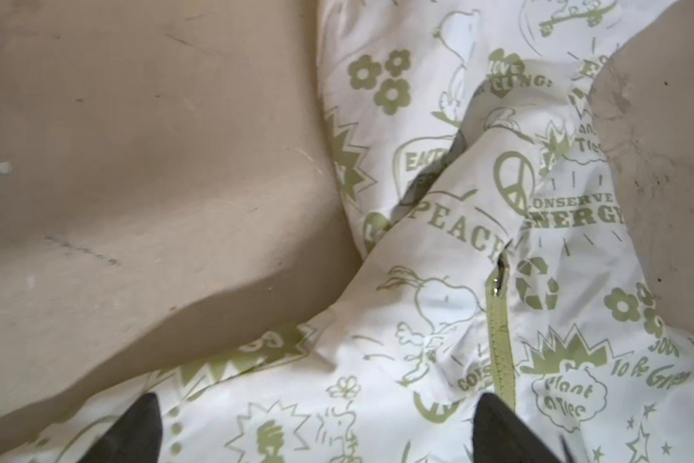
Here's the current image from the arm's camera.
left or right to line up w/ the jacket @ 433,331? -> right
How deep is the jacket @ 433,331 relative to the fingertips, in the gripper's pointing direction in inches? Leave out the unit. -> 2.5
